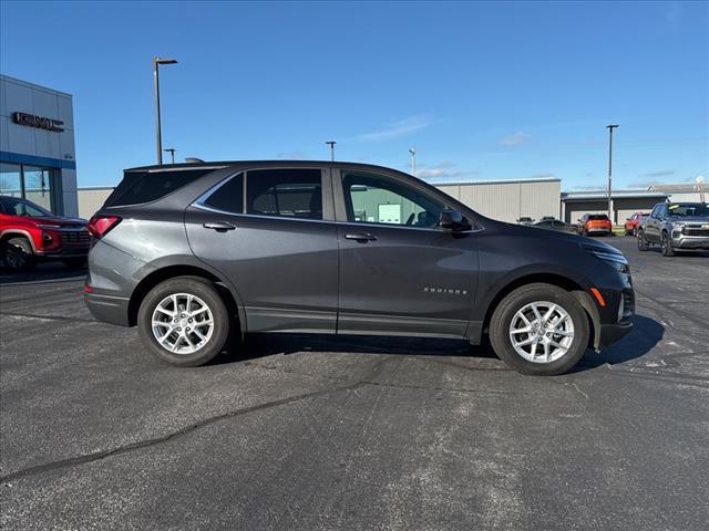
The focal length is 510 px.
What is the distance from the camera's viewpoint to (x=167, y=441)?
3.26 m

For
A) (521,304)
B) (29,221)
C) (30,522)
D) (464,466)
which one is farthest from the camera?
(29,221)

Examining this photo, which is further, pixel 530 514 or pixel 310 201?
pixel 310 201

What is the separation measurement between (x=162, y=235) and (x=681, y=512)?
4224mm

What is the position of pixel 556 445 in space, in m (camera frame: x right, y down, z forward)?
(1.27, 1.13, 3.22)

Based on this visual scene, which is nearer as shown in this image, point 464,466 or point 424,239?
point 464,466

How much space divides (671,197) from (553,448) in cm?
6750

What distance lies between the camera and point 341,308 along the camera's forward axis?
4516mm

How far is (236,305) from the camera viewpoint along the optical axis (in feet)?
15.5

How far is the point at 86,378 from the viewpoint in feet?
14.6

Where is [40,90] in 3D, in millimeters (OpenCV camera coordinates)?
(-12971, -7252, 21172)

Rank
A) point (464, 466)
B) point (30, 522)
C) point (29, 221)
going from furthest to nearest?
1. point (29, 221)
2. point (464, 466)
3. point (30, 522)

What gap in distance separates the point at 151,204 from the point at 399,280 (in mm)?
2412

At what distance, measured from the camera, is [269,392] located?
13.5 ft

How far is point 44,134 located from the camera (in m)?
21.3

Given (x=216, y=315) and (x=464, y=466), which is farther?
(x=216, y=315)

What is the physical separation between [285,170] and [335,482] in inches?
116

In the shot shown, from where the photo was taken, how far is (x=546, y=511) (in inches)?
99.1

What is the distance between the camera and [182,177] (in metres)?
4.85

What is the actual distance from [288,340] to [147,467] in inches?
113

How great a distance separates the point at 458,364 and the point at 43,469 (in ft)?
11.0

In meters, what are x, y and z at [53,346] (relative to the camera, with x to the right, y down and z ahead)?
(-3.22, 0.87, 5.50)

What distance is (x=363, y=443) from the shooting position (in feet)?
10.6
